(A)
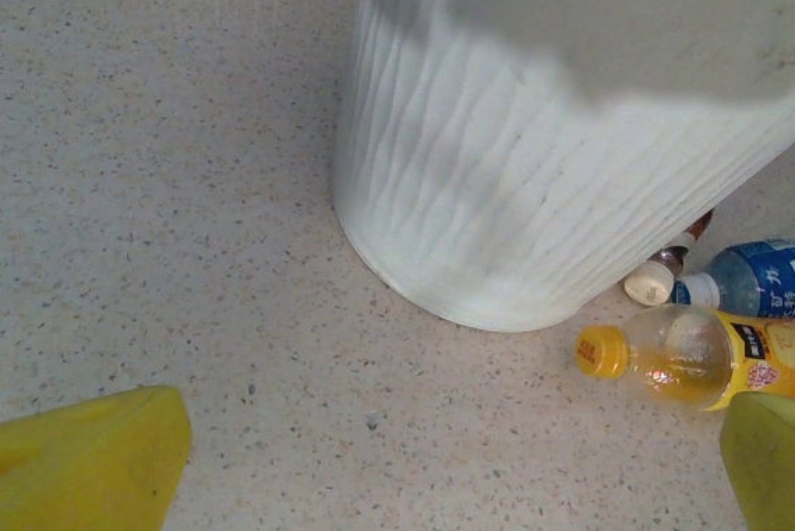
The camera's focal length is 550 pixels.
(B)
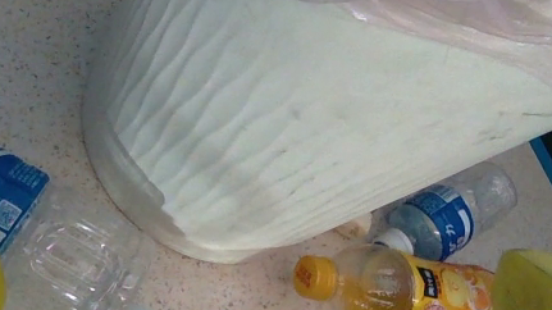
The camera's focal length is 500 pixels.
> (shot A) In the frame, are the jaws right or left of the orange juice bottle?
Left.
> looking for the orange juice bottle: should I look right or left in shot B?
Right.
